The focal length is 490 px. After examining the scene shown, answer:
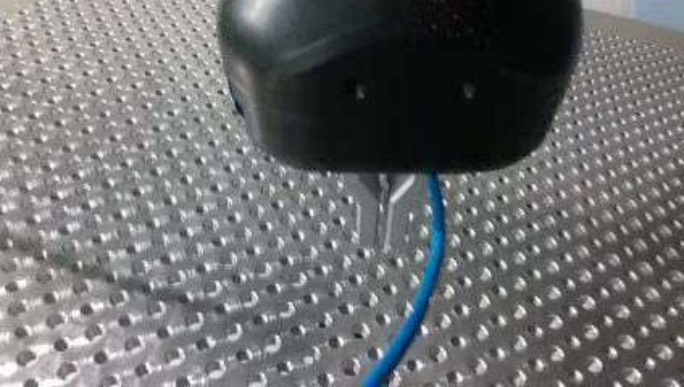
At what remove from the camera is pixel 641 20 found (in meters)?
0.601

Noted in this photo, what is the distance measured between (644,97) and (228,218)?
39.6 cm

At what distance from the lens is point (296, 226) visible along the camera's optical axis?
29.4 cm

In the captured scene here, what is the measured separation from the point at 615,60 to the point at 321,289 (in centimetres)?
41.5

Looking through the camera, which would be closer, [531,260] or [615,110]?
[531,260]

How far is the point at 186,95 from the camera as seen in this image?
0.371 metres

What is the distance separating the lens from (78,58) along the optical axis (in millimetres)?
388

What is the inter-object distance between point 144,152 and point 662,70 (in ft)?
1.634

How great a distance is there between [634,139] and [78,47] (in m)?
0.460

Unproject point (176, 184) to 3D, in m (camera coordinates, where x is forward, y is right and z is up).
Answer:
(0.306, -0.107, 0.015)

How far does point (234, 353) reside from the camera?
0.770ft

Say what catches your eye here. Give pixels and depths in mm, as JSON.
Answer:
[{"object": "perforated counter", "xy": [121, 242], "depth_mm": 271}]

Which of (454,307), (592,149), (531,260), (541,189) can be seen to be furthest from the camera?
(592,149)

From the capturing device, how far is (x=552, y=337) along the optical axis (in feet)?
0.859

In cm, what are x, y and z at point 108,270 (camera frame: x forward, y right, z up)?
(25.8, -12.5, -3.2)

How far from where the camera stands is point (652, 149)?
0.398m

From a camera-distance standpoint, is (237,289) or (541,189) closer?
(237,289)

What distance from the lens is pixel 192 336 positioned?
9.39 inches
